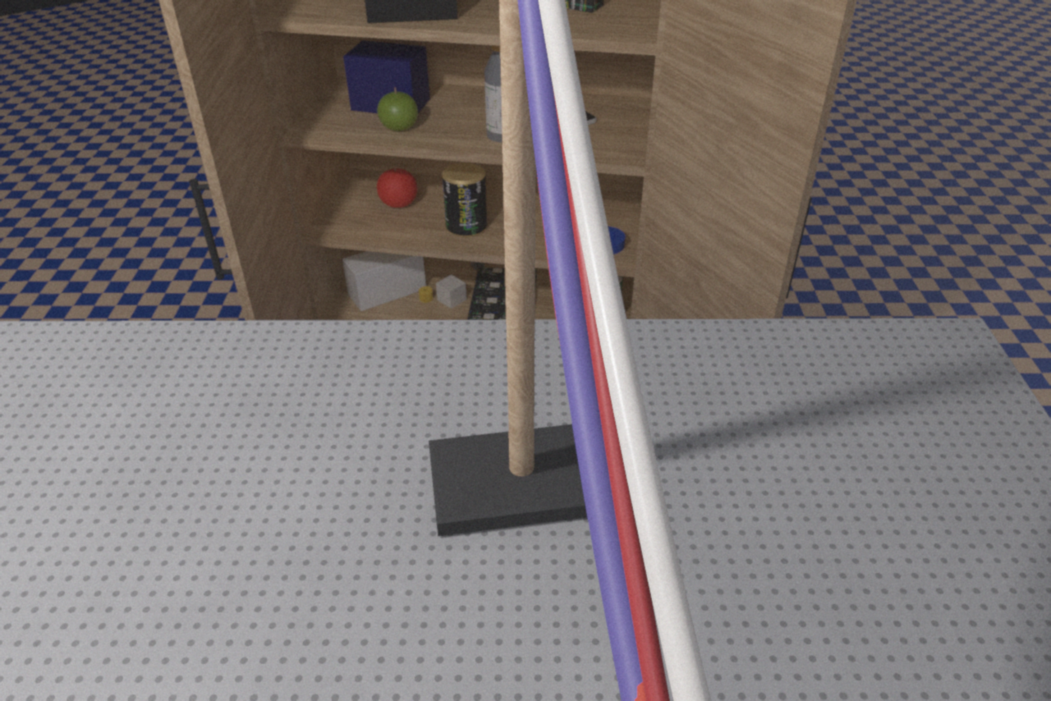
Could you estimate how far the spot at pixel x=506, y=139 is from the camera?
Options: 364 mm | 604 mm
364 mm
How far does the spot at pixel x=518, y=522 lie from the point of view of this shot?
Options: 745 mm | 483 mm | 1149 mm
483 mm
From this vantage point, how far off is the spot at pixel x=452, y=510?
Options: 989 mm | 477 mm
477 mm
